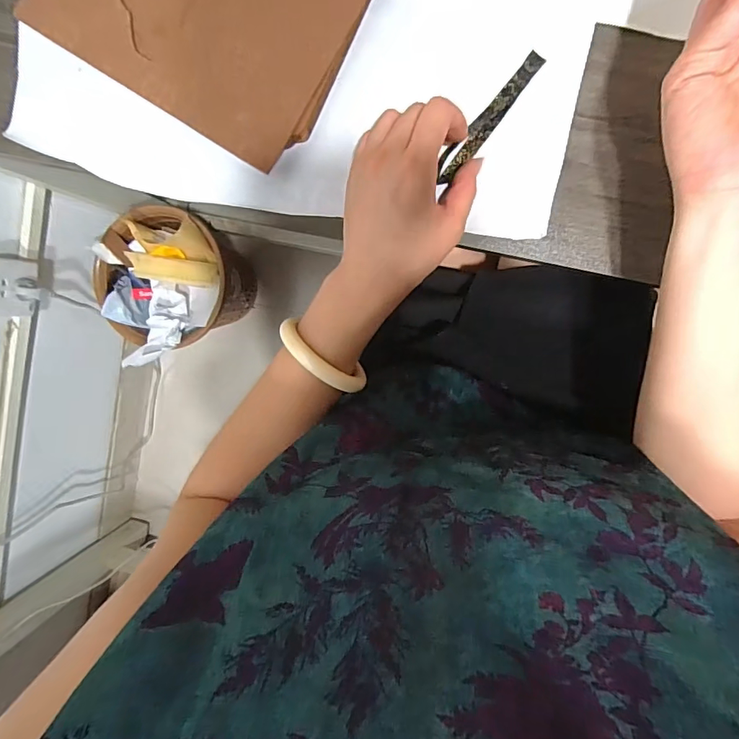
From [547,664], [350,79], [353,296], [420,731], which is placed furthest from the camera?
[350,79]

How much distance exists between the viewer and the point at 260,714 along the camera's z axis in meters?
0.171

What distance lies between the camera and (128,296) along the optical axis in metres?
0.887

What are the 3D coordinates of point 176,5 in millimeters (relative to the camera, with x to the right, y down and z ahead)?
(-147, -277, 348)

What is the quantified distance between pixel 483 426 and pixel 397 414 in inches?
2.75

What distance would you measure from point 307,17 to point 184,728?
1.399 feet

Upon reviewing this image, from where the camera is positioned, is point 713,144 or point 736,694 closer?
point 736,694

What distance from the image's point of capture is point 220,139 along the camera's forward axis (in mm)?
353

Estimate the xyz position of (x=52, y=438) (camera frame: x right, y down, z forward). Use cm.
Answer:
(-61.1, 13.3, 88.2)

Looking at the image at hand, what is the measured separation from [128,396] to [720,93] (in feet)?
3.745

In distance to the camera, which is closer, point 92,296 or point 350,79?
point 350,79

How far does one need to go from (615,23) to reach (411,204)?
0.205 m

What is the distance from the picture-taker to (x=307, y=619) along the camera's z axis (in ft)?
0.661

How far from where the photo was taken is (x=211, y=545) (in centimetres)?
22.9

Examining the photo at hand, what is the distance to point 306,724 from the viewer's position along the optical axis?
16.4 centimetres

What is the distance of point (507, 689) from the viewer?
0.568 feet

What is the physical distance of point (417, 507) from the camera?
0.247 meters

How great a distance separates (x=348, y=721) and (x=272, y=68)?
1.321 ft

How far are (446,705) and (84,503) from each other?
1.072m

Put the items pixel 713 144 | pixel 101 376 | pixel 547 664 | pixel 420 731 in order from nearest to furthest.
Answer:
1. pixel 420 731
2. pixel 547 664
3. pixel 713 144
4. pixel 101 376

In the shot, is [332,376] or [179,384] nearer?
[332,376]

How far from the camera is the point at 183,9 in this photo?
0.348 m

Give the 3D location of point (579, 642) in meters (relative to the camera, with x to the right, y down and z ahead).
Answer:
(0.088, 0.114, 0.191)
